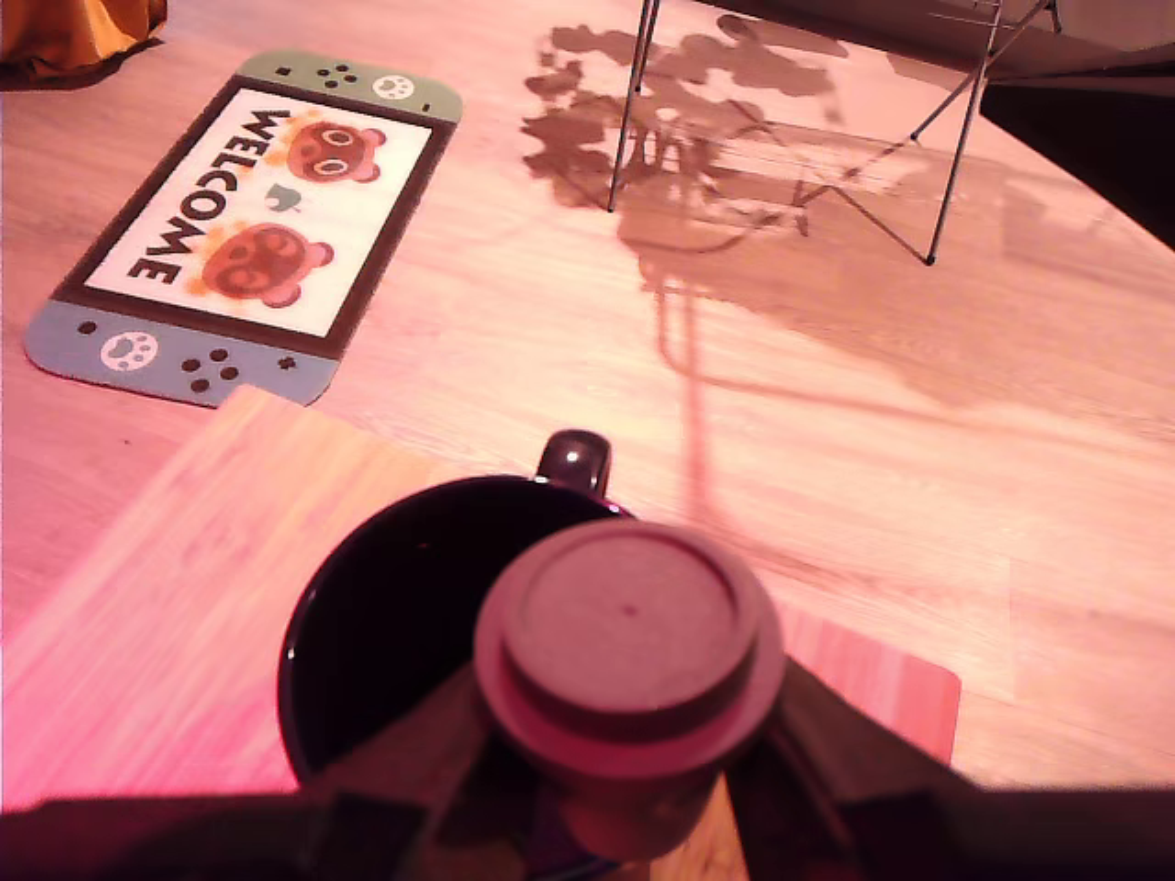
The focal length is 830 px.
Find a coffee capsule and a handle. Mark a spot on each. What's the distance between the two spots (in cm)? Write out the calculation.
Coffee capsule: pixel (626, 630), depth ≈ 8.6 cm
Handle: pixel (577, 459), depth ≈ 19.5 cm
Difference in the image plane ≈ 1.8 cm
Depth difference = 19.5 - 8.6 = 10.9 cm
Straight-line distance = sqrt(difference in the image plane^2 + depth difference^2) = sqrt(1.8^2 + 10.9^2) = 11.0 cm
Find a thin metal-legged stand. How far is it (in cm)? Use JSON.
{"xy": [957, 158], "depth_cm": 160.5}
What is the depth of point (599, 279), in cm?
144.6
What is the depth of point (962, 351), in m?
1.454
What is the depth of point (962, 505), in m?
1.253
